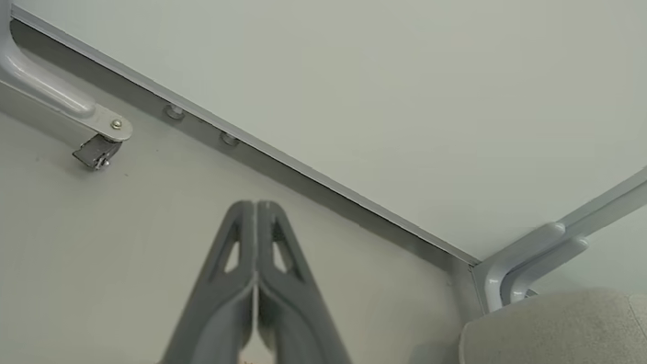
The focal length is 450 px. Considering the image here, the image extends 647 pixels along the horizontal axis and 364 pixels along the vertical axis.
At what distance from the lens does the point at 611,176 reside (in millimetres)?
790

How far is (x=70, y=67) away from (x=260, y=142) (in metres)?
0.337

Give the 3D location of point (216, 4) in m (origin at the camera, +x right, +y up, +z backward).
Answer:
(-0.139, 0.235, -0.575)

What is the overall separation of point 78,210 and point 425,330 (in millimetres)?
620

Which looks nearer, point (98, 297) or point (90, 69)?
point (98, 297)

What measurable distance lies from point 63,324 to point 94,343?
40 millimetres

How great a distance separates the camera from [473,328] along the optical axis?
67.8cm

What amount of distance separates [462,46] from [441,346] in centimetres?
51.2

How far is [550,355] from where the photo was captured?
0.566 metres

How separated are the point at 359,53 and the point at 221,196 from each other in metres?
0.303

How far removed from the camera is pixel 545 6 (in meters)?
0.593

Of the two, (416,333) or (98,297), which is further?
(416,333)

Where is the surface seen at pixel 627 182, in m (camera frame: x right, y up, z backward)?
(0.486, -0.001, -0.801)

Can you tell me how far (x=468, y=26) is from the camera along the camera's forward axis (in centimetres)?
60.9

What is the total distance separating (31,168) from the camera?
0.529 meters

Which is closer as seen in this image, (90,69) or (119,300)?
(119,300)

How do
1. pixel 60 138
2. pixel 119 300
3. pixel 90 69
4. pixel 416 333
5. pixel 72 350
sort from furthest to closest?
pixel 416 333, pixel 90 69, pixel 60 138, pixel 119 300, pixel 72 350

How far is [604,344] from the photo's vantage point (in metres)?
0.539

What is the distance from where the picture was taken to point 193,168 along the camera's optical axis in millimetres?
714

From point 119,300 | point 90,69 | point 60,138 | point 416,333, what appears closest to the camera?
point 119,300

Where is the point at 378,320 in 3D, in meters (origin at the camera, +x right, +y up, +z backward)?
(0.091, -0.231, -0.769)

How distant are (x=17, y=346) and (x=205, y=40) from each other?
448 mm

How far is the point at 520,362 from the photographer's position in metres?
0.586
